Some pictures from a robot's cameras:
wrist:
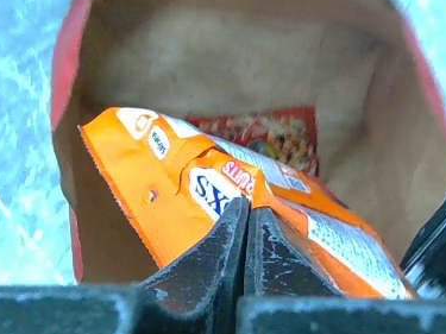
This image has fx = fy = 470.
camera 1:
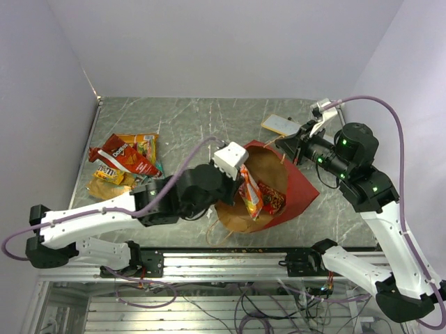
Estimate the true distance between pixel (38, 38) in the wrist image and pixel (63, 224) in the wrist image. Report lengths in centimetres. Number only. 22.0
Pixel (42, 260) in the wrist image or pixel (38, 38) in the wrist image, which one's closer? pixel (42, 260) in the wrist image
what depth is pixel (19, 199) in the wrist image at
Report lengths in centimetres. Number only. 47.7
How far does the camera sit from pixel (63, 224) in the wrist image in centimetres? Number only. 46.9
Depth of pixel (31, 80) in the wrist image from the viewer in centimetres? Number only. 52.4
